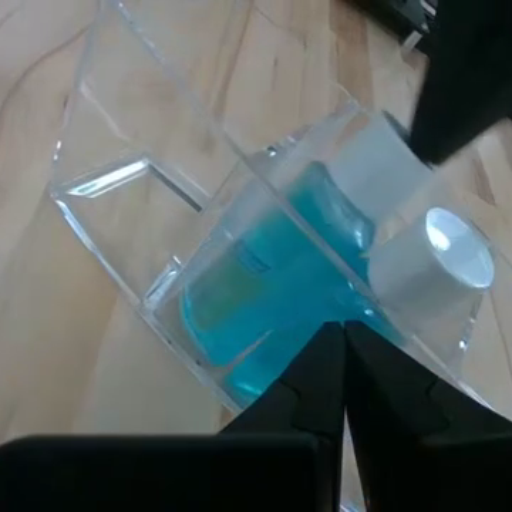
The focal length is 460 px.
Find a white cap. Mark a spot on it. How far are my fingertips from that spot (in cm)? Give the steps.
Where the fingertips would meet: pixel (347, 341), depth ~ 11.0 cm
White cap: pixel (379, 172), depth ~ 11.8 cm
Forward = object depth - fingertip depth = 11.8 - 11.0 = 0.8 cm
Right of the fingertips ~ 0.9 cm
Down from the fingertips ~ -4.1 cm
Total distance = sqrt(forward**2 + right**2 + down**2) = sqrt(0.8**2 + 0.9**2 + (-4.1)**2) = 4.3 cm
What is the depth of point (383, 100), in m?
0.373
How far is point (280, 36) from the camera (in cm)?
33.2
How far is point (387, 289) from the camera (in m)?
0.109
